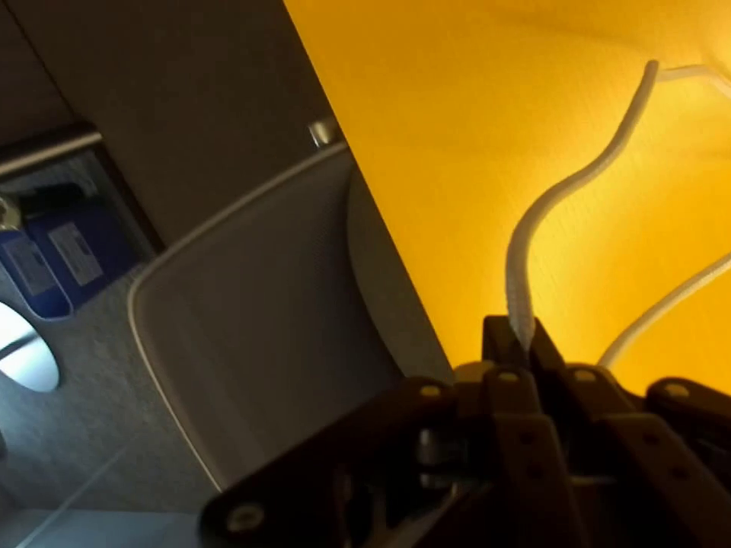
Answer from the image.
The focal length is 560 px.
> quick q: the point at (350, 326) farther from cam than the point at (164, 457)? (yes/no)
no
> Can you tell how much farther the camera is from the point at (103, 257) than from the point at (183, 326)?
The point at (103, 257) is 163.0 centimetres farther back.
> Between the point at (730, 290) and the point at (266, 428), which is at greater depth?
It would be the point at (266, 428).
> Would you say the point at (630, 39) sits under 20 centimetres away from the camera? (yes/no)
no
